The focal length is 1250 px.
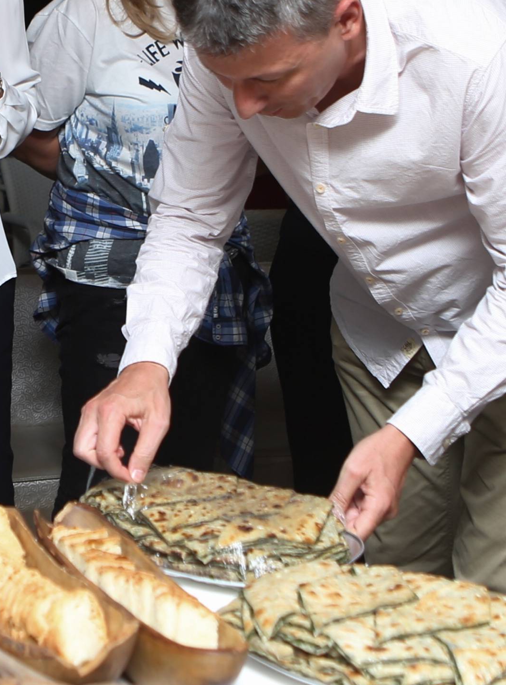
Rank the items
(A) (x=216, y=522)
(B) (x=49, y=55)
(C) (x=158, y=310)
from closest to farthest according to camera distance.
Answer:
(A) (x=216, y=522) < (C) (x=158, y=310) < (B) (x=49, y=55)

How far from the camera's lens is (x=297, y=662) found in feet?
3.77

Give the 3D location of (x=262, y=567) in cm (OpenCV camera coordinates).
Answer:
(1, 24, 134)

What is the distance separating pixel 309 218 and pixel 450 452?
54cm

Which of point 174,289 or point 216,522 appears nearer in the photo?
point 216,522

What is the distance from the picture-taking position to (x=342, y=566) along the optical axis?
4.31 ft

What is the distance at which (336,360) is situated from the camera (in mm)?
2161

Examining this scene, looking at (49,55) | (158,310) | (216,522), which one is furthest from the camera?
(49,55)

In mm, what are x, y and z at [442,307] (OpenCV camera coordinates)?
(283, -52, 1855)

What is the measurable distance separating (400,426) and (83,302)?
94cm

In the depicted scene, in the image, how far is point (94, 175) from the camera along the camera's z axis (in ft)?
7.55

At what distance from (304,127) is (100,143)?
75 centimetres

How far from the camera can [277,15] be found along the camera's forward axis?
1303 mm

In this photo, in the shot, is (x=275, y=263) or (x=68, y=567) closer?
(x=68, y=567)

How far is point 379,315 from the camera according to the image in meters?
2.03

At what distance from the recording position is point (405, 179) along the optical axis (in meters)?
1.65

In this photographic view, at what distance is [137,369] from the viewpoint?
5.29 ft

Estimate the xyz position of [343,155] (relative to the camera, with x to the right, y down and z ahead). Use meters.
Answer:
(0.12, -0.25, 1.65)

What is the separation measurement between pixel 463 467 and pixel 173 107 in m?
0.83

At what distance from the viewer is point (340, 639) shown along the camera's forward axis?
1145mm

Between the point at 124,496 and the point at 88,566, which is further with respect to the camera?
the point at 124,496

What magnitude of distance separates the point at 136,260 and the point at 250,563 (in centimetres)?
88

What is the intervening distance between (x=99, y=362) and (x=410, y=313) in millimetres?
684
